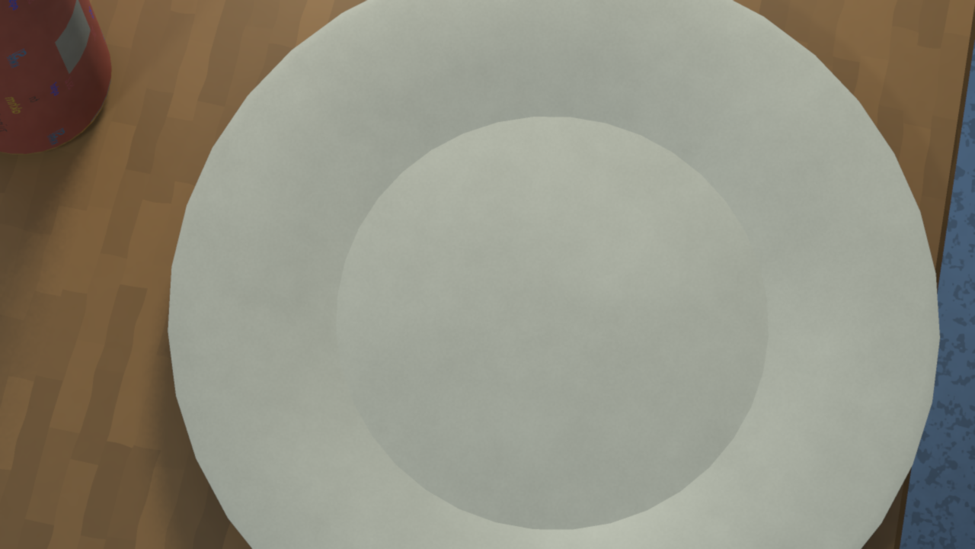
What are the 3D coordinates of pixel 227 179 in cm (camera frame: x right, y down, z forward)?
(-7.8, -2.8, 62.2)

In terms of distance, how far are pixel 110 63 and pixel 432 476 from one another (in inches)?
6.46

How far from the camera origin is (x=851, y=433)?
0.602m

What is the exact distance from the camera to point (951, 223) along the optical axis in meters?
1.560

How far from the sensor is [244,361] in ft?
1.995

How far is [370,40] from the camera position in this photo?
0.638 m

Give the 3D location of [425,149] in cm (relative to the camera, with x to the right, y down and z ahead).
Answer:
(-1.9, -3.8, 63.9)

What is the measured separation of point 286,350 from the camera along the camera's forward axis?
2.011 ft

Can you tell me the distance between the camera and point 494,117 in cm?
64.2

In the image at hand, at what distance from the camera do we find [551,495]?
60.5 cm

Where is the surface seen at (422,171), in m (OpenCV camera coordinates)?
(-0.020, -0.031, 0.637)

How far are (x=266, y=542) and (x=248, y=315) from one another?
0.228 ft

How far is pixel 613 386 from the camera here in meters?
0.616

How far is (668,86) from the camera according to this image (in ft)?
2.100

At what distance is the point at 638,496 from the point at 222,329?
5.17 inches

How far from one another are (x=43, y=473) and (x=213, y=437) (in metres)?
0.055

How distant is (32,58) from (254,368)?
109 millimetres

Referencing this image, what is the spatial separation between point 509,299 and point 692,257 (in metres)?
0.057
